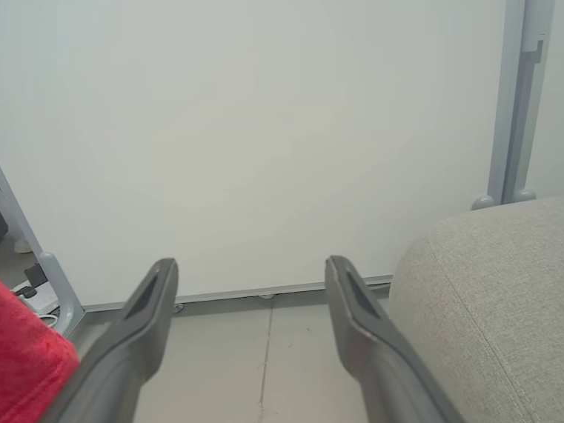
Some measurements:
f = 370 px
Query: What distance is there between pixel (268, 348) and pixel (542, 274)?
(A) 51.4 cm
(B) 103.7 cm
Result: (A)
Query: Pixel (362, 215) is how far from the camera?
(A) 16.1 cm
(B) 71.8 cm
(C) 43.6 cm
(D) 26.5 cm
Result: (B)
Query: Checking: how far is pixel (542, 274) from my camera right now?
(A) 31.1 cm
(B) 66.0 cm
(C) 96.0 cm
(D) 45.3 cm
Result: (A)
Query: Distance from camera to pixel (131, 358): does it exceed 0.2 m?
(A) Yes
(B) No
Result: (B)
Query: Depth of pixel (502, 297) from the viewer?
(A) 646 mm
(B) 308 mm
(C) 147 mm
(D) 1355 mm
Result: (B)
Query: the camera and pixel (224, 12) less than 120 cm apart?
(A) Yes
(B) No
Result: (A)
